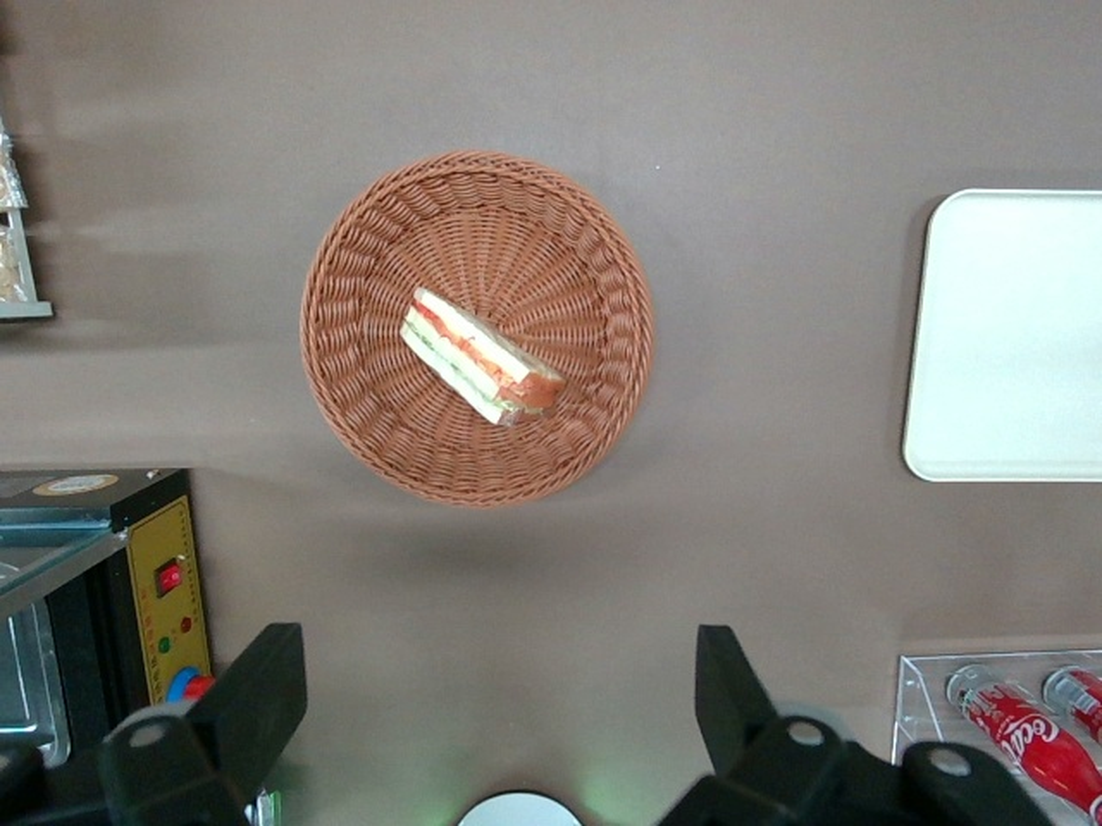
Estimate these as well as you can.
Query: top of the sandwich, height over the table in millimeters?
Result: 128
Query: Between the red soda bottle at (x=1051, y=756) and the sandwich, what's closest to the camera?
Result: sandwich
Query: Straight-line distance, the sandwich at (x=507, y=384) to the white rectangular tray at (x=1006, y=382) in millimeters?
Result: 474
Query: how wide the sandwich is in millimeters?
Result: 56
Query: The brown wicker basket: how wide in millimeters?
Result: 288
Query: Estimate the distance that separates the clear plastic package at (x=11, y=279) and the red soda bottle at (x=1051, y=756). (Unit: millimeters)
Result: 981
